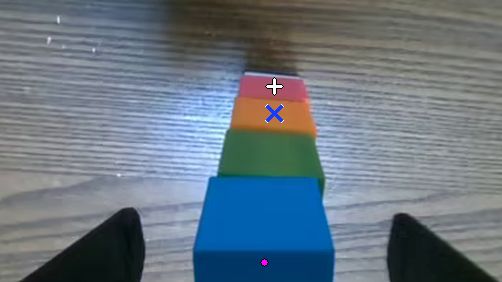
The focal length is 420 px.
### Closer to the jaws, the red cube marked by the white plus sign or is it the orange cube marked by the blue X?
It's the orange cube.

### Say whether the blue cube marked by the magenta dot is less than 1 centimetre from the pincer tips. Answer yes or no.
no

